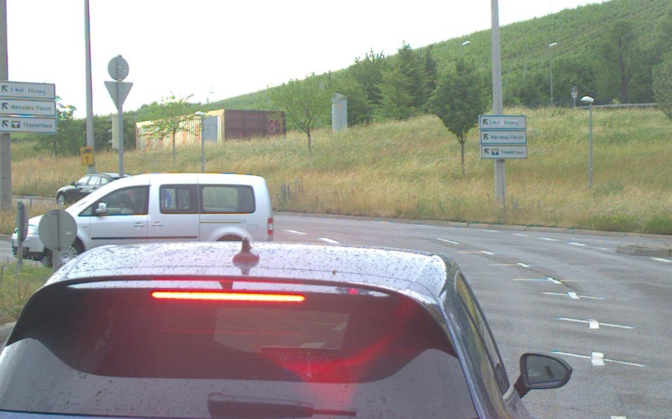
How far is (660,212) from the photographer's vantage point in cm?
6038

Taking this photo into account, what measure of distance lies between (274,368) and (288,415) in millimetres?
126

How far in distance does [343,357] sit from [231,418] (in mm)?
328

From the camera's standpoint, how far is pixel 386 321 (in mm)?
4990

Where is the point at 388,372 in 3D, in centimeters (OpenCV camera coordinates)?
(13, 41, 488)

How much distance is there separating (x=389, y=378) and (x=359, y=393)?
101 millimetres

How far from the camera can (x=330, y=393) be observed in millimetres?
4786

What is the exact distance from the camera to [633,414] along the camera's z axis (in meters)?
15.7

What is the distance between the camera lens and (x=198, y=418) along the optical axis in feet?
15.7

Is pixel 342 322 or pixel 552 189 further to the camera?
pixel 552 189

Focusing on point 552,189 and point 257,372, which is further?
point 552,189

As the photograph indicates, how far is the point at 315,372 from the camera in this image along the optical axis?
16.1 ft

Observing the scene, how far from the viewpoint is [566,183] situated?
7845 cm

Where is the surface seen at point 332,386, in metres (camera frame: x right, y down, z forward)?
(-0.01, 0.44, 4.83)

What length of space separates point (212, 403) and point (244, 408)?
0.27ft

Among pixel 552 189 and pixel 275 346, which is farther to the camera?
pixel 552 189

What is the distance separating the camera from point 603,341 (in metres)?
22.8

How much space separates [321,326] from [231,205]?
30468mm

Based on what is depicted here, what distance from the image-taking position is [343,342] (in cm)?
494

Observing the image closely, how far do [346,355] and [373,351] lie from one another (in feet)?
0.43

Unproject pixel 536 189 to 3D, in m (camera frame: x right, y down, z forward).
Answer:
(7.21, -0.72, 70.00)
